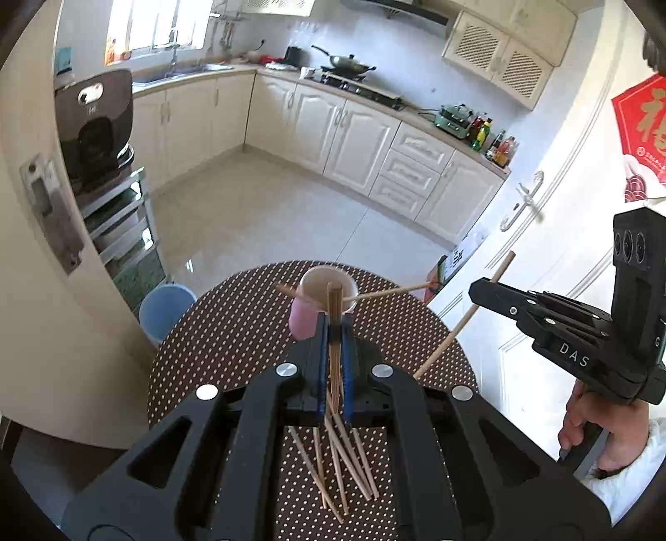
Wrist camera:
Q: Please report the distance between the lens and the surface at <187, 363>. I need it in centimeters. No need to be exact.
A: Close to 31 cm.
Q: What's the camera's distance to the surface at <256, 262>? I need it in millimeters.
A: Estimated at 1334 mm.
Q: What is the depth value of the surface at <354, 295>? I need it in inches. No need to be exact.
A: Maybe 14 in.
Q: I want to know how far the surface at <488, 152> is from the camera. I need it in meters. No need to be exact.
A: That's 1.48 m.
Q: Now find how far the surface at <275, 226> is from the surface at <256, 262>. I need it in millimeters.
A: 317 mm
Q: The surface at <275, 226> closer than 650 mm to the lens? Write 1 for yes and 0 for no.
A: 0
